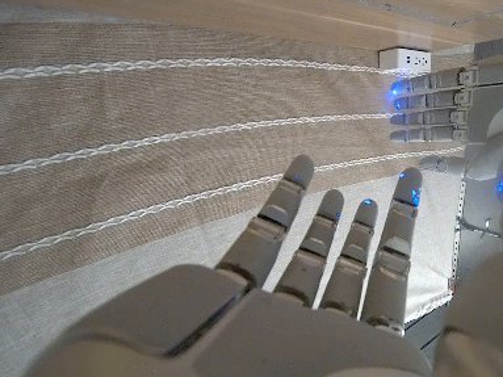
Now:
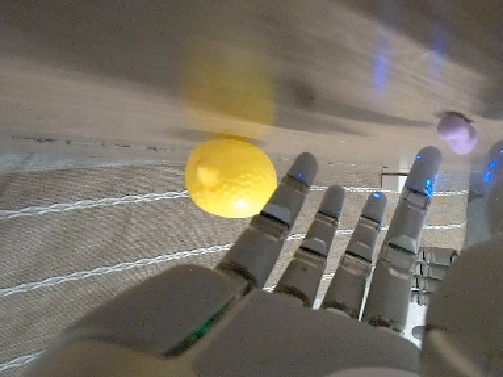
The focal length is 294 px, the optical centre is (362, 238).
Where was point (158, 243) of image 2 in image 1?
[142, 123]
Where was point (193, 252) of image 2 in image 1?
[183, 135]
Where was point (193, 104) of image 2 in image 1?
out of view
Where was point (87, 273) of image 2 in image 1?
[70, 156]
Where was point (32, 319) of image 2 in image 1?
[23, 205]
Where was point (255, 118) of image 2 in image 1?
out of view
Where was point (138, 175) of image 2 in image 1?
[101, 36]
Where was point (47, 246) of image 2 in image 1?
[17, 121]
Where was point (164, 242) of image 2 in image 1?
[149, 121]
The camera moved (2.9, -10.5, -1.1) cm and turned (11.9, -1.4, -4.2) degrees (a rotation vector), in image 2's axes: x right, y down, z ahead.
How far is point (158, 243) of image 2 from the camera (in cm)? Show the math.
In image 1: (142, 123)
Lens distortion: small, but non-square pixels can throw off triangulation
Depth by eye ≈ 53.5 cm
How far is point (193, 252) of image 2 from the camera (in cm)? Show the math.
In image 1: (183, 135)
Lens distortion: small, but non-square pixels can throw off triangulation
Depth by eye ≈ 56.9 cm
